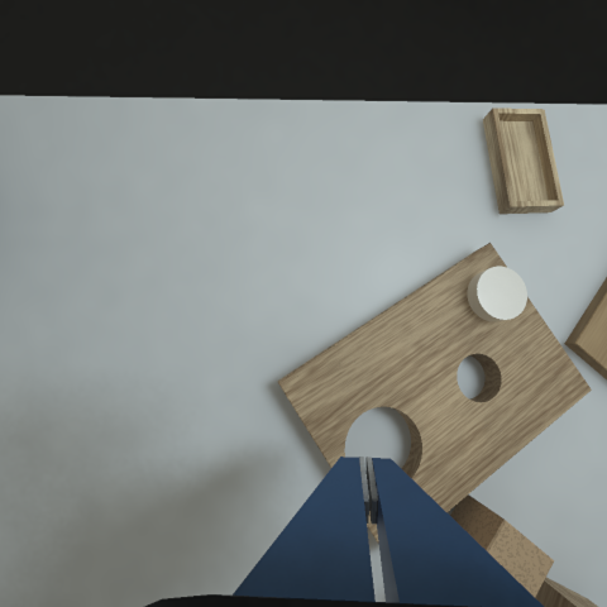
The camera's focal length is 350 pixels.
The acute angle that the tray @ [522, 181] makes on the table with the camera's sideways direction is 85 deg.
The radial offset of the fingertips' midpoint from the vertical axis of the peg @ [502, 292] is 12.3 cm.
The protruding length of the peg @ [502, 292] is 1.1 cm.
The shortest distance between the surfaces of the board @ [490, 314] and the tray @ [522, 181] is 3.3 cm.
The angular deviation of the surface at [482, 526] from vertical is 0 deg.
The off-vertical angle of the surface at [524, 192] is 90 deg.
